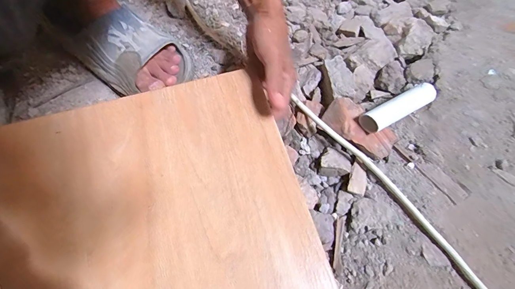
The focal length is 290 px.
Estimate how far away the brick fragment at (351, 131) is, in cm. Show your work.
Edges: (329, 104), (391, 151)
True span ~ 11.4 cm
Span in pixels = sqrt((391 - 329)**2 + (151 - 104)**2) = 78 px
Depth = focal length * true span / span in pixels = 290 * 11.4 / 78 = 42.4 cm
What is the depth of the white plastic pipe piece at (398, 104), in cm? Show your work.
Edges: (361, 127), (435, 87)
True span ~ 12.1 cm
Span in pixels = sqrt((435 - 361)**2 + (127 - 87)**2) = 84 px
Depth = focal length * true span / span in pixels = 290 * 12.1 / 84 = 41.8 cm
